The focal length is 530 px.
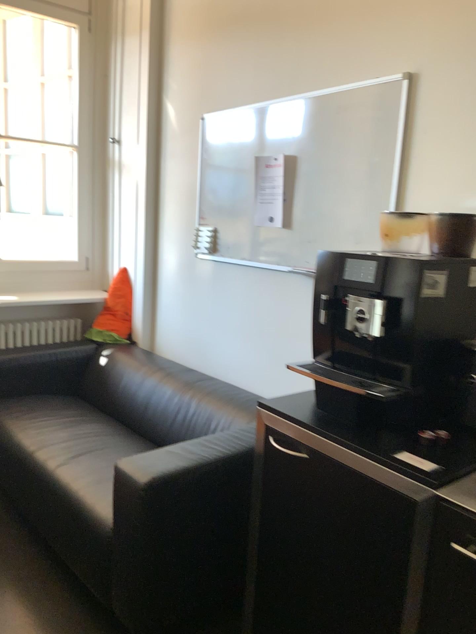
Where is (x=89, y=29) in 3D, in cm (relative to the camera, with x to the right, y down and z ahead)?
(-95, -182, 336)

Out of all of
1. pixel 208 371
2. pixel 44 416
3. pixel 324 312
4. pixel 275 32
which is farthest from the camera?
pixel 208 371

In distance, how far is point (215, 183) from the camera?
258 cm

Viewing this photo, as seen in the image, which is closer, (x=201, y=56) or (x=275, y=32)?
(x=275, y=32)

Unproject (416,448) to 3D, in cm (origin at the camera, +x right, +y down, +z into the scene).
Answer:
(43, 32, 128)

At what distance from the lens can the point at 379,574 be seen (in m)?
1.23

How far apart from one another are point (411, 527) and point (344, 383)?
381 mm

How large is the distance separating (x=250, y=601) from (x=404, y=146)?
1556 millimetres

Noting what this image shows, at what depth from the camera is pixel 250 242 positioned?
240 cm

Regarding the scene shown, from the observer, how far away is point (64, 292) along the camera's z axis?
3.45 m

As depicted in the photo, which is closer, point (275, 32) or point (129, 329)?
point (275, 32)

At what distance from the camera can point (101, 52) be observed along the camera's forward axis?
11.1 ft

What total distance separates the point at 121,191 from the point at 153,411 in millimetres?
1577

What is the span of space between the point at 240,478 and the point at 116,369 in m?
1.29

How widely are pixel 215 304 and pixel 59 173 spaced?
178cm

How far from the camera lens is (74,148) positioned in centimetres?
342

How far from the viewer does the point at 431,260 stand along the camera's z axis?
134cm

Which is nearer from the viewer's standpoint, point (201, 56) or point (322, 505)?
point (322, 505)

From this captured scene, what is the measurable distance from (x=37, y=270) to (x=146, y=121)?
1170 millimetres

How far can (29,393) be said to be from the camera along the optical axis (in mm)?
2928

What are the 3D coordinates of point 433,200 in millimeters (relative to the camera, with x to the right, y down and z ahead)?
(625, -368, 1695)

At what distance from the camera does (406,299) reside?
129 cm

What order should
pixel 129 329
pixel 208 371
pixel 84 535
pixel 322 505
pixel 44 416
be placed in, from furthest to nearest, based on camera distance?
pixel 129 329
pixel 208 371
pixel 44 416
pixel 84 535
pixel 322 505
